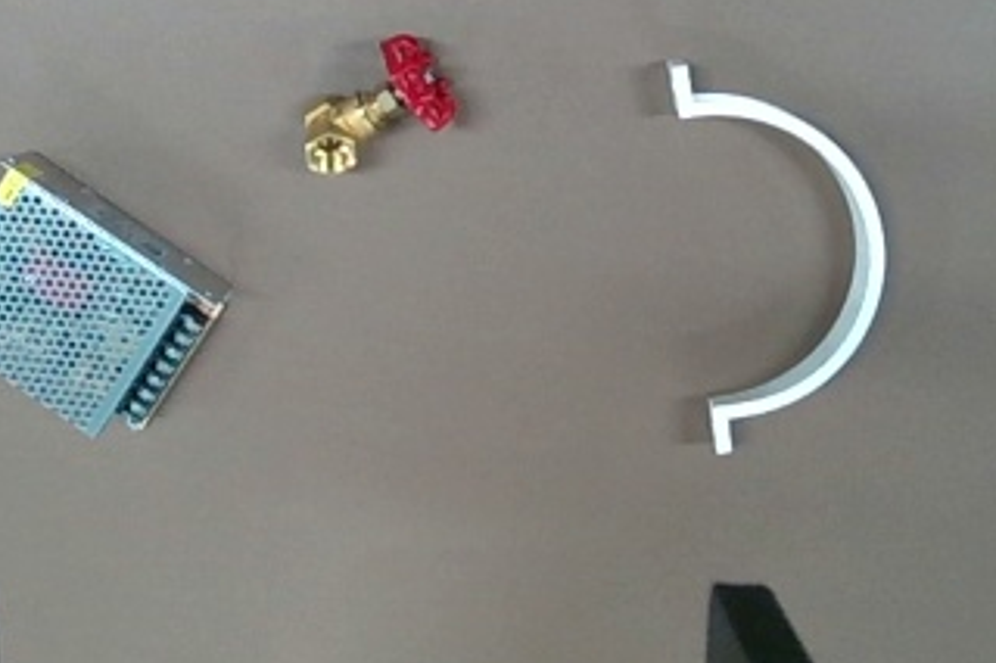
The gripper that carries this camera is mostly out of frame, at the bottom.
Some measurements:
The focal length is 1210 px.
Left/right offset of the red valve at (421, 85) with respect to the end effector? right: 7 mm
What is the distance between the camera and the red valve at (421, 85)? 568 mm
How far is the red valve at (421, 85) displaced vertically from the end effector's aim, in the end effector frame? up: 77 mm
